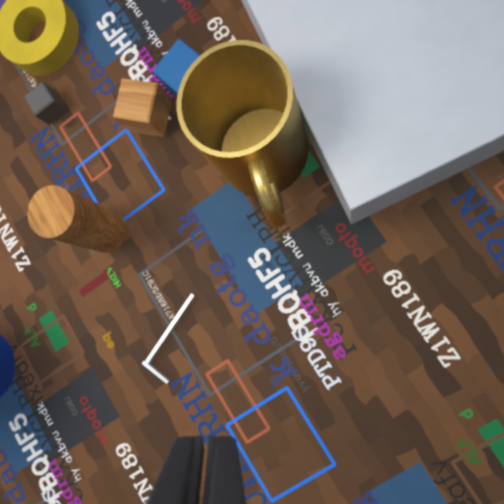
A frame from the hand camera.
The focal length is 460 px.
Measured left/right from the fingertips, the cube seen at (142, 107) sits 3 in to the left.
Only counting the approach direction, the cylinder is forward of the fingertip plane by 9 in.
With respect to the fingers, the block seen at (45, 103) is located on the left.
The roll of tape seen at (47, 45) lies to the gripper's left.
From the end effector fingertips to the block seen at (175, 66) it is 13 in.
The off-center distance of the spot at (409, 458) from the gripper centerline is 5 in to the right.
